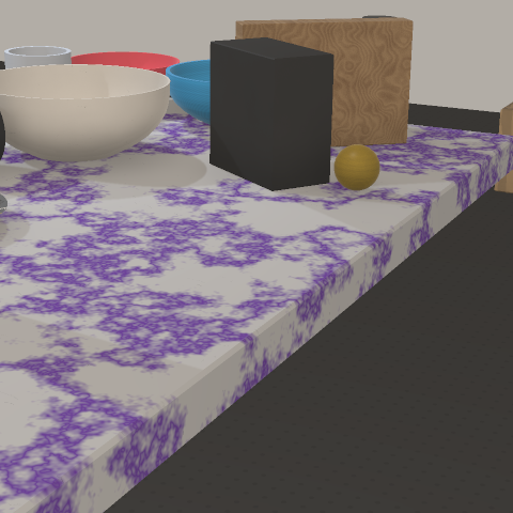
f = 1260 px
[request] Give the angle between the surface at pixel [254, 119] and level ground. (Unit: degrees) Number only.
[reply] 90
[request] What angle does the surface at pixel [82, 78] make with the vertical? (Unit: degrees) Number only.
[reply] 6
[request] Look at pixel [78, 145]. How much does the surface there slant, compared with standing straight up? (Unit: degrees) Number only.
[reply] 46
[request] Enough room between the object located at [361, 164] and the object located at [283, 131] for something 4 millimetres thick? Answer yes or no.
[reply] yes
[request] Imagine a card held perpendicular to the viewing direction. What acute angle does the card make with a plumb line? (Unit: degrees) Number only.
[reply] 18
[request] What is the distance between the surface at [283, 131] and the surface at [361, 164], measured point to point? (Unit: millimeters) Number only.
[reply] 59
